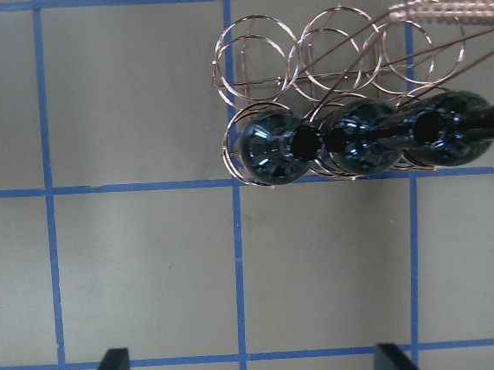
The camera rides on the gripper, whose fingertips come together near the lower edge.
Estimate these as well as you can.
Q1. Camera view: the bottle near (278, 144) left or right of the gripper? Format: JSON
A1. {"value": "right"}

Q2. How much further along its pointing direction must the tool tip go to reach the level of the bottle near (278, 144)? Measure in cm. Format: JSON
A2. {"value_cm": 13.7}

